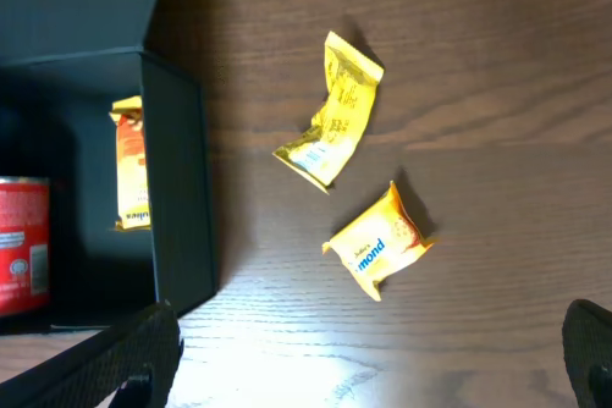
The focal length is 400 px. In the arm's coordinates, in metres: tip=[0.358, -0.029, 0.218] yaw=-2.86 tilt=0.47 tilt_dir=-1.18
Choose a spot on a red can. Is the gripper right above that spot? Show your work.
Red can: at (11, 196)
Spot straight below the gripper: (381, 242)
Error right in the image ≈ -0.272 m
Error up in the image ≈ 0.034 m
Image right, in the arm's axes = (cos(yaw), sin(yaw)) = (cos(-2.86), sin(-2.86)) = (-0.961, -0.278)
Image up, in the arm's axes = (-sin(yaw), cos(yaw)) = (0.278, -0.961)
Move = error right × image right + error up × image up = -0.272 × (-0.961, -0.278) + 0.034 × (0.278, -0.961) = (0.271, 0.043) m
Target = tip + move = (0.358, -0.029) + (0.271, 0.043) = (0.629, 0.014) m
Distance to move = √(0.271² + 0.043²) = 0.274 m
Lined up (within 0.02 m)? 0.274 ≥ 0.02, so no
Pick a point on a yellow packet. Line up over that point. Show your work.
Yellow packet: at (315, 155)
Spot straight below the gripper: (381, 242)
Error right in the image ≈ -0.048 m
Error up in the image ≈ 0.065 m
Image right, in the arm's axes = (cos(yaw), sin(yaw)) = (cos(-2.86), sin(-2.86)) = (-0.961, -0.278)
Image up, in the arm's axes = (-sin(yaw), cos(yaw)) = (0.278, -0.961)
Move = error right × image right + error up × image up = -0.048 × (-0.961, -0.278) + 0.065 × (0.278, -0.961) = (0.064, -0.049) m
Target = tip + move = (0.358, -0.029) + (0.064, -0.049) = (0.422, -0.078) m
Distance to move = √(0.064² + (-0.049)²) = 0.081 m
Lined up already (within 0.02 m)? 0.081 ≥ 0.02, so no
